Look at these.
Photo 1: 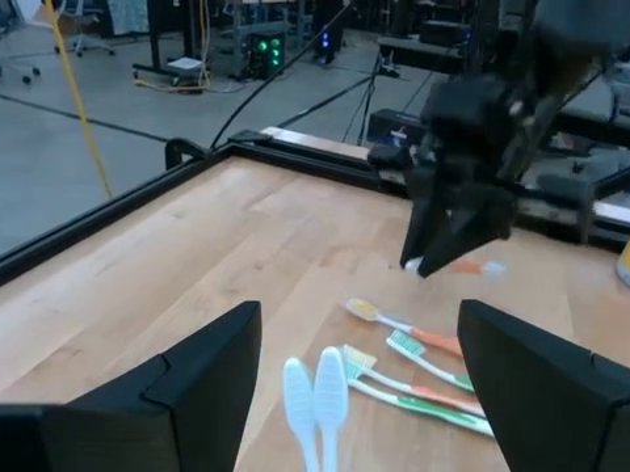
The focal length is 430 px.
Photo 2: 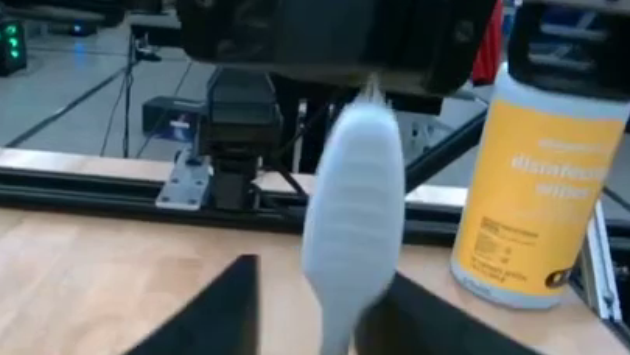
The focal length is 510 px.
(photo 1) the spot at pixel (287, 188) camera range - 65.8cm
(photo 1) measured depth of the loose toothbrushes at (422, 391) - 34.4cm
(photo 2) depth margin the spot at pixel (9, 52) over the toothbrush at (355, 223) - 406.2cm
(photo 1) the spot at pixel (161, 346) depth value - 36.9cm
